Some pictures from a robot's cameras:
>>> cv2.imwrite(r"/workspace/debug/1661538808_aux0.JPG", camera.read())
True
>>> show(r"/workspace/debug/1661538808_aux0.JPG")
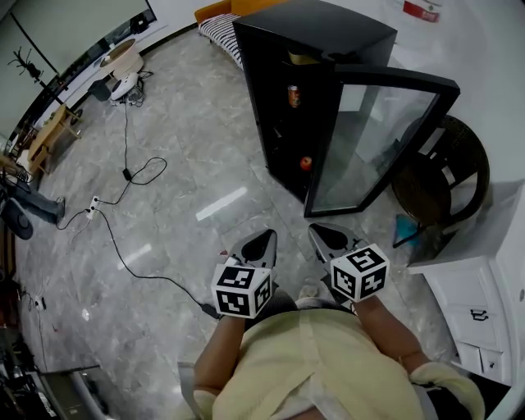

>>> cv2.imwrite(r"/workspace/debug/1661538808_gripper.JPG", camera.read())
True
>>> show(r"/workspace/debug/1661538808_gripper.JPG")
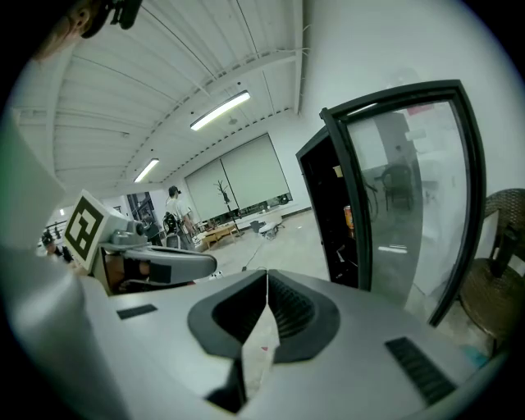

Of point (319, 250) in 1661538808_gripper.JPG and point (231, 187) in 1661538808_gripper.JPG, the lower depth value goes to point (319, 250) in 1661538808_gripper.JPG.
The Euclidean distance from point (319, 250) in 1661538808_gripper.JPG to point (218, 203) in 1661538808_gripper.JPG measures 11.3 feet.
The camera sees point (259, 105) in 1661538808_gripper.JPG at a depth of 7.9 feet.
